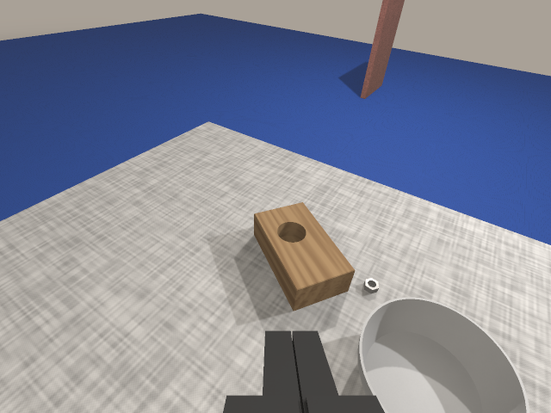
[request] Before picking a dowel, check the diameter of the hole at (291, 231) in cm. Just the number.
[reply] 2.3
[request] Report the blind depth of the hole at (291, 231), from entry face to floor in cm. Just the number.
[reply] 1.6
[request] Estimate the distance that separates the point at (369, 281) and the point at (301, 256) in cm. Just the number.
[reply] 5.8
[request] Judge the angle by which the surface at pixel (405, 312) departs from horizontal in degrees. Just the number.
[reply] 74
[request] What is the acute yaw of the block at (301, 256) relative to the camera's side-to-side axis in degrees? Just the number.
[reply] 67
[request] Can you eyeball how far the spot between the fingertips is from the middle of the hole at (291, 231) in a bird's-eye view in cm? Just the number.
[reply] 10.3
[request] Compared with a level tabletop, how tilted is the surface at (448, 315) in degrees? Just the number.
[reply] 82
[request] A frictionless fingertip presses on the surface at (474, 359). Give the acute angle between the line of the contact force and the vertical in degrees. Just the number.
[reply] 68
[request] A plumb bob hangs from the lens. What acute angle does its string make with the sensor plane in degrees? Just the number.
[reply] 40
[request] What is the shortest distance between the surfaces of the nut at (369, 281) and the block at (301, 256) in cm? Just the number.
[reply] 1.2
